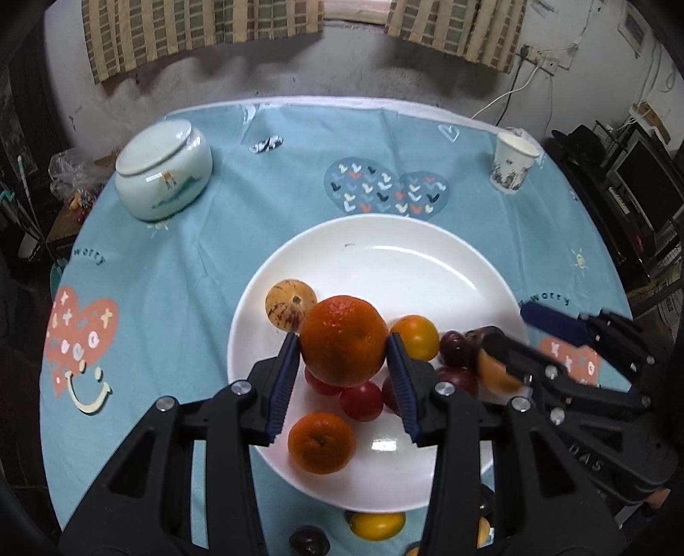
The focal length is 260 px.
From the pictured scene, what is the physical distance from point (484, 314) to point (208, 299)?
0.852 ft

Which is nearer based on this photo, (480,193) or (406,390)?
(406,390)

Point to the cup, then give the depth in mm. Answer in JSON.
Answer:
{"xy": [513, 167], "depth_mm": 304}

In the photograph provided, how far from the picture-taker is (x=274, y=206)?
282 millimetres

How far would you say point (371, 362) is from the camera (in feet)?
0.365

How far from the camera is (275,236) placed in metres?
0.263

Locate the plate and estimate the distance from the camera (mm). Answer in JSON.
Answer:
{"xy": [385, 265], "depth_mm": 250}

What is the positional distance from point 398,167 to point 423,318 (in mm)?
230

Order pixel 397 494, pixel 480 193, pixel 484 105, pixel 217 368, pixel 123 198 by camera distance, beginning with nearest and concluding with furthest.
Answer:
1. pixel 397 494
2. pixel 217 368
3. pixel 123 198
4. pixel 480 193
5. pixel 484 105

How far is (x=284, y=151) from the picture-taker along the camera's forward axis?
0.332 metres

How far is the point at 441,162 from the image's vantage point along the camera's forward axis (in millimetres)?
355

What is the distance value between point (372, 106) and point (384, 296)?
372 millimetres

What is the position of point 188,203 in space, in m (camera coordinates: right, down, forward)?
(-0.185, -0.082, 0.270)

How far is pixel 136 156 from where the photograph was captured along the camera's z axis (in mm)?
208

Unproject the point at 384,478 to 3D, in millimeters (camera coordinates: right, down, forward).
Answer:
(32, 159, 154)

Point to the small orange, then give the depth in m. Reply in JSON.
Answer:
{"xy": [321, 443], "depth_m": 0.138}

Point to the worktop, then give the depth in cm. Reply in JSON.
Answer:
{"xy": [171, 278], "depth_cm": 22.6}

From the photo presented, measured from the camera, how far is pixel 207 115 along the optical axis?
0.386 m

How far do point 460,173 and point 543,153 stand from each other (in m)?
0.322

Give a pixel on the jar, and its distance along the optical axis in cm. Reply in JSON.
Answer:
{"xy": [163, 171], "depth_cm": 21.8}

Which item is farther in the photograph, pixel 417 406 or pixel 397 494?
pixel 397 494

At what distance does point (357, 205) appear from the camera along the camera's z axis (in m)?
0.297
